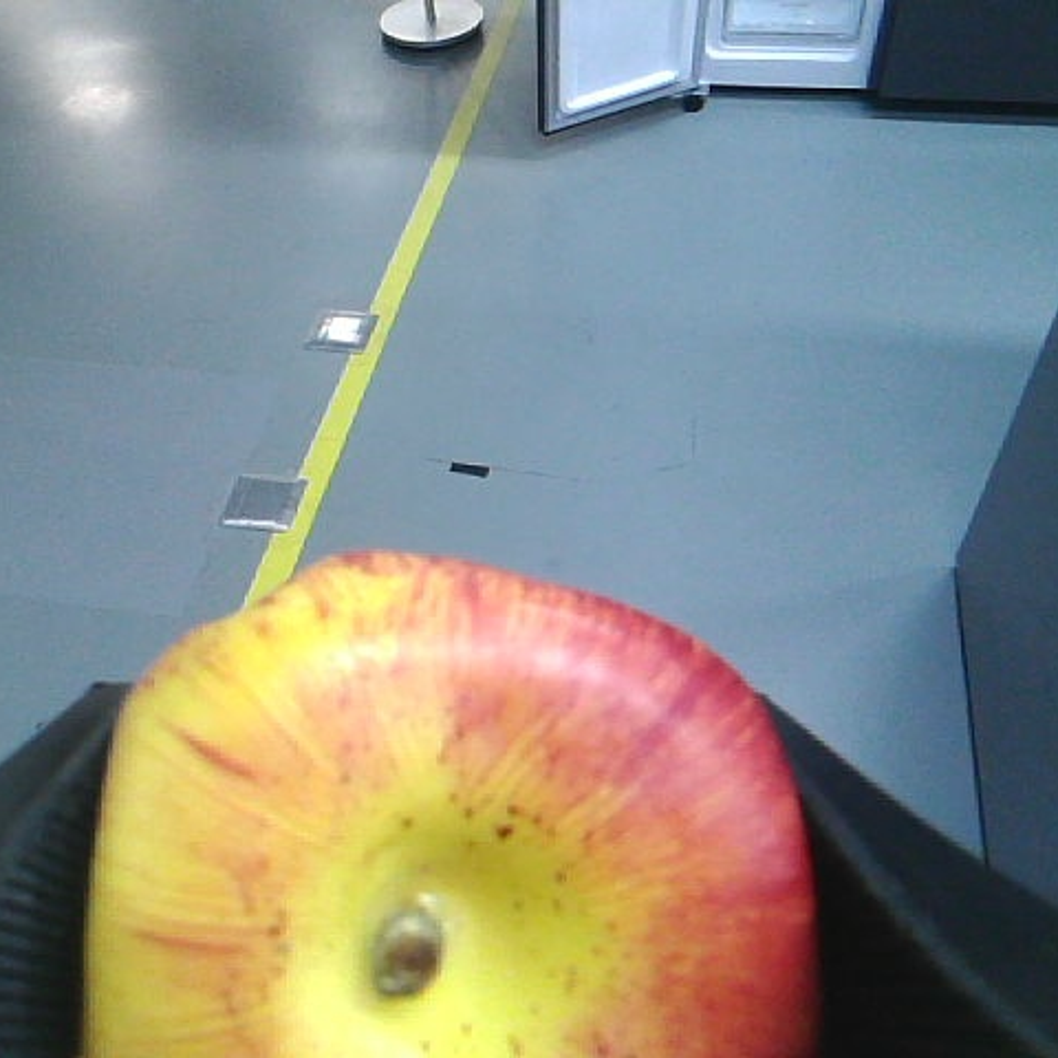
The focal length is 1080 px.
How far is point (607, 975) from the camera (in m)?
0.089
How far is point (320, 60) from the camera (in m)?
2.819
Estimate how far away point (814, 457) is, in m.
1.686
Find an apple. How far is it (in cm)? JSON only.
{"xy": [448, 818], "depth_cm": 9.1}
